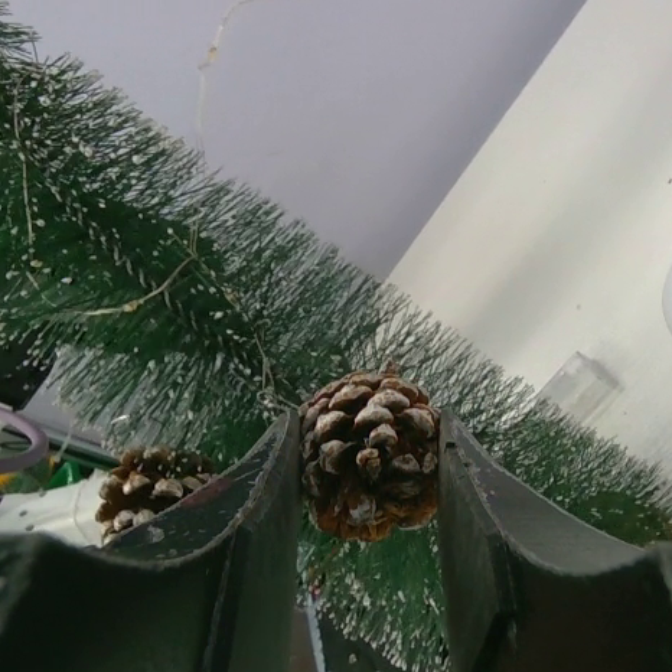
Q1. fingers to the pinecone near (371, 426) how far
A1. 1.7 cm away.

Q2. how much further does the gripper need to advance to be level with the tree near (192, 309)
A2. Close to 4.5 cm.

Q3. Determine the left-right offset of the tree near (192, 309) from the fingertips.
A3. It comes to 5.8 cm left.

